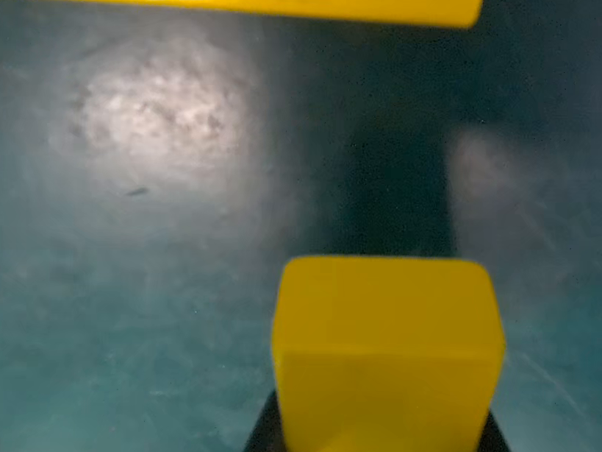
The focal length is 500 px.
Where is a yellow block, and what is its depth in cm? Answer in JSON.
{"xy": [387, 330], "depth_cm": 6.4}
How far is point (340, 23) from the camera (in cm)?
7.4
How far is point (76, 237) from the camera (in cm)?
9.3
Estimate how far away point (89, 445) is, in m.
0.129
